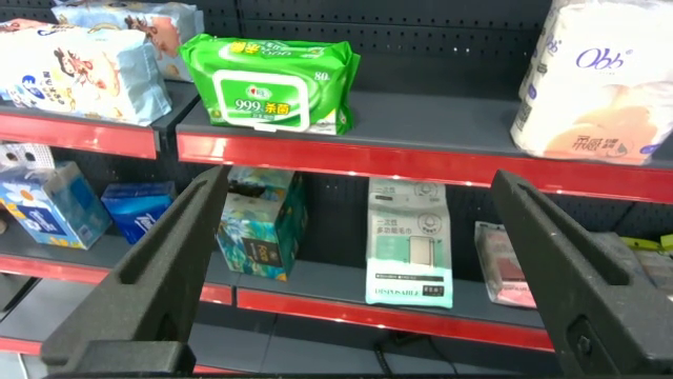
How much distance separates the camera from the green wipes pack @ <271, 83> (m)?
Approximately 0.392 m.
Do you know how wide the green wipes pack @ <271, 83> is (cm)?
Approximately 10.4 cm.
